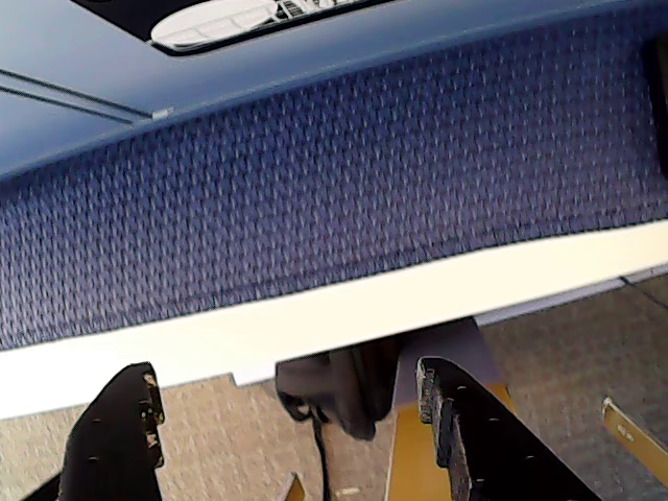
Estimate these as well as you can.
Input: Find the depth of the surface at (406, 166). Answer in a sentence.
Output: The surface at (406, 166) sits 33.6 centimetres from the camera.
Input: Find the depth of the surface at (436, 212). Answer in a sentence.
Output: The surface at (436, 212) sits 34.2 centimetres from the camera.
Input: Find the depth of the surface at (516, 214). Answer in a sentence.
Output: The surface at (516, 214) sits 34.1 centimetres from the camera.
